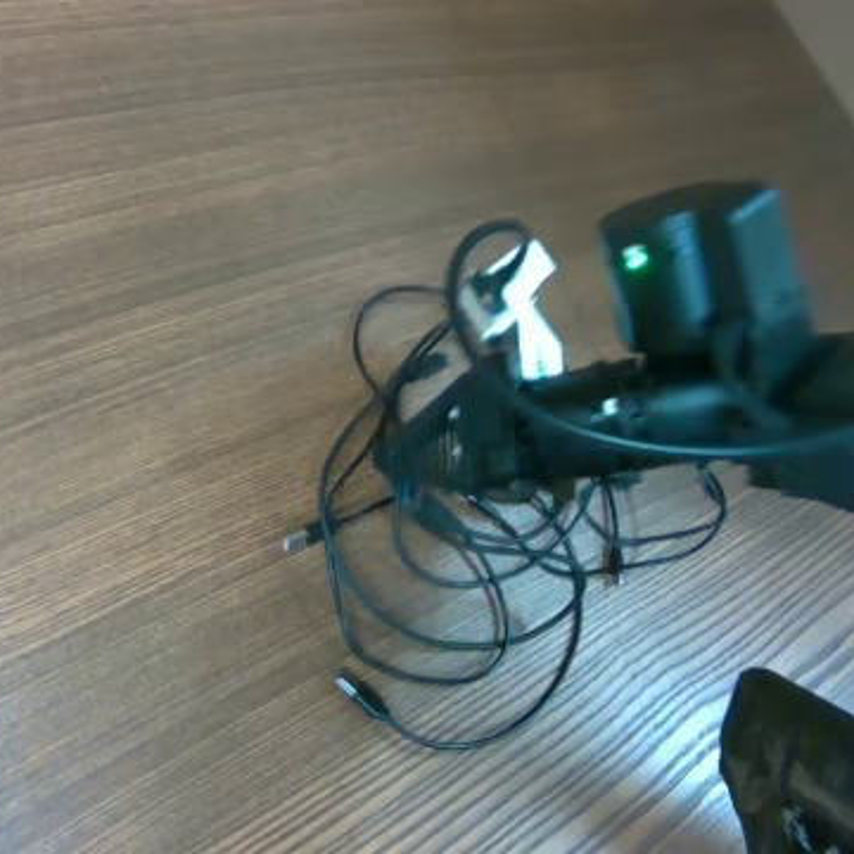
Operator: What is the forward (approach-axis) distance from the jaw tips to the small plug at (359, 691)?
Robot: Estimated 24.4 centimetres.
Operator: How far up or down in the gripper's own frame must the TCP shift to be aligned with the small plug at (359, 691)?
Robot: Shift 24.3 centimetres down.
